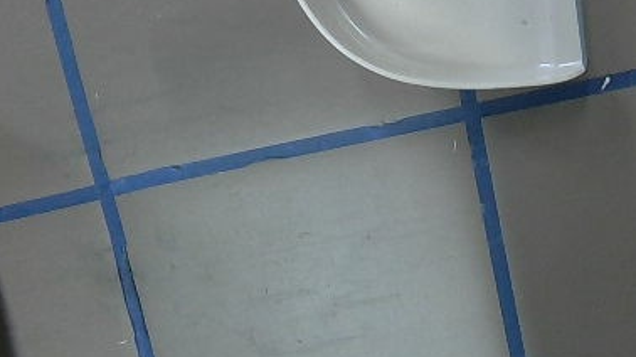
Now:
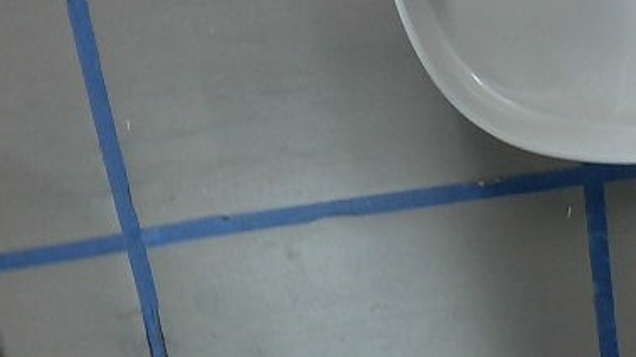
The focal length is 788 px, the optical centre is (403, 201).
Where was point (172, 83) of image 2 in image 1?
[129, 58]
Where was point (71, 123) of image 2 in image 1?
[51, 96]
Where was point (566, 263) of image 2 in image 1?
[456, 188]
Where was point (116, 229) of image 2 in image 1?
[90, 182]
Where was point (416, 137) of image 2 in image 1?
[325, 90]
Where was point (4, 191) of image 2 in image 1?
[0, 155]
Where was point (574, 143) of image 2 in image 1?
[443, 81]
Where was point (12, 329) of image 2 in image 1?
[10, 271]
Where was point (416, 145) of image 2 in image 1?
[325, 97]
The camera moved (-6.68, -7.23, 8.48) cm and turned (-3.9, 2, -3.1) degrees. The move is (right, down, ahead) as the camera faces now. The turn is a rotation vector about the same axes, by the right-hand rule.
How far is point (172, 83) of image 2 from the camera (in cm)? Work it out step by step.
In image 1: (129, 58)
Lens distortion: small
Without the rotation = (129, 58) rotated by (3.9, -2, 3.1) degrees = (103, -16)
Parallax in y = -16 - 83 = -99 px
Pixels from centre = -16 - 201 = -217 px
Depth = (focal length × move down - pixels from centre × move ahead) / parallax = (788 × (-7.23) - (-217) × 8.48) / (-99) = (-5697.24 - (-1840.16)) / (-99) = -3857.08 / (-99) = 39.0 cm
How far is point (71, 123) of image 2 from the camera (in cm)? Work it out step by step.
In image 1: (51, 96)
Lens distortion: small
Without the rotation = (51, 96) rotated by (3.9, -2, 3.1) degrees = (21, 18)
Parallax in y = 18 - 123 = -105 px
Pixels from centre = 18 - 201 = -183 px
Depth = (focal length × move down - pixels from centre × move ahead) / parallax = (788 × (-7.23) - (-183) × 8.48) / (-105) = (-5697.24 - (-1551.84)) / (-105) = -4145.4 / (-105) = 39.5 cm
